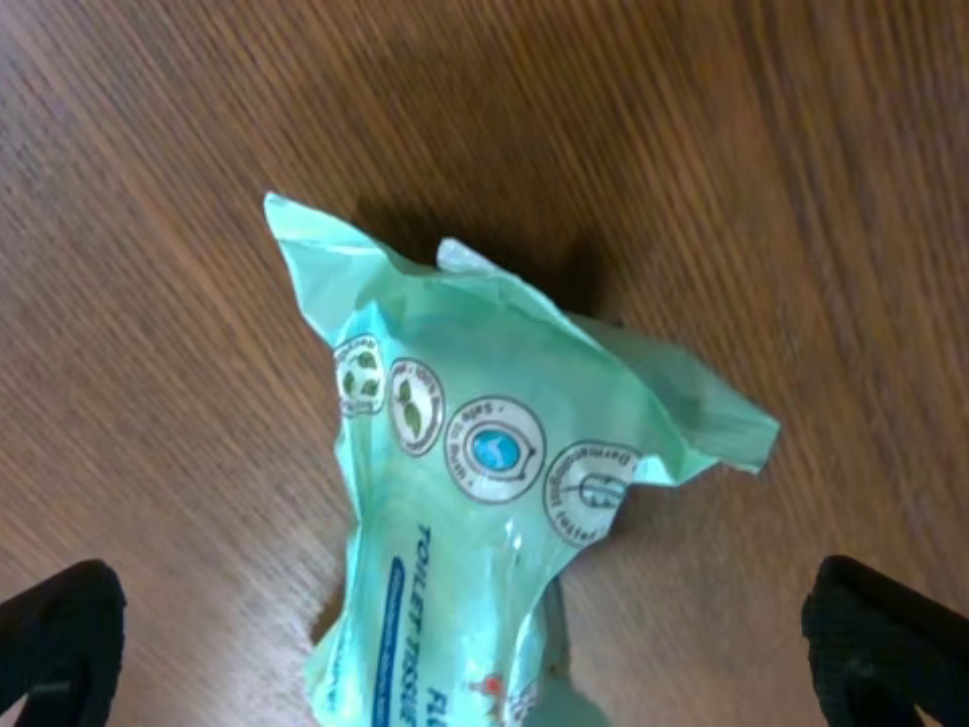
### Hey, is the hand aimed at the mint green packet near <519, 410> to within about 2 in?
yes

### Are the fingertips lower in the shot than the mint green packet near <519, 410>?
yes

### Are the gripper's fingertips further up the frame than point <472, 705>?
yes

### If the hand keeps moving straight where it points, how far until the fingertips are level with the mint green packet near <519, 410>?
0.7 cm

